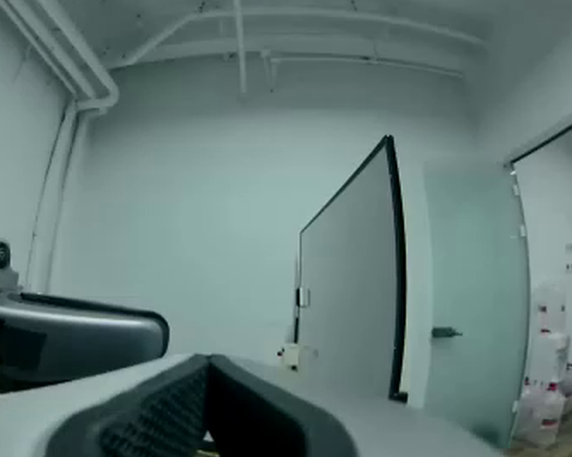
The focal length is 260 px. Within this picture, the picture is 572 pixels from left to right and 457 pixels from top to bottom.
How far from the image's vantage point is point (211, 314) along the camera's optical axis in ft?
5.927

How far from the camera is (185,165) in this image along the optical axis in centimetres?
201.1

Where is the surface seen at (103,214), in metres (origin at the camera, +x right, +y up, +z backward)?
(-1.547, 0.122, -1.845)

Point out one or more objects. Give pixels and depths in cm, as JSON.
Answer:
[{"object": "whiteboard", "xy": [357, 278], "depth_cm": 81.0}]

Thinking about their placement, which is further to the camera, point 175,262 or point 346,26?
point 346,26

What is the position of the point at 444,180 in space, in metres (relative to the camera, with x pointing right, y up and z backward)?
(1.401, 0.405, -2.219)

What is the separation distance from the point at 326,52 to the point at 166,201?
77.93 inches

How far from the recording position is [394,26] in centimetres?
207.4

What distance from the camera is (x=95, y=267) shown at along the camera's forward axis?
5.739 ft

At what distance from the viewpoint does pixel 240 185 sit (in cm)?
202.5

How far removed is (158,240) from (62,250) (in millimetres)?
801

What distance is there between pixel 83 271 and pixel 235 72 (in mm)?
2343

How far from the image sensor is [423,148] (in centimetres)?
227.2

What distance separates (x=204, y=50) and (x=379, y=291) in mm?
2373

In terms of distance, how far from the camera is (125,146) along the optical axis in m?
1.991

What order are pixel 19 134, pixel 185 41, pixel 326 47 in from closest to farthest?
pixel 19 134, pixel 185 41, pixel 326 47

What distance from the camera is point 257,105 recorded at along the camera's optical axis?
7.204 ft
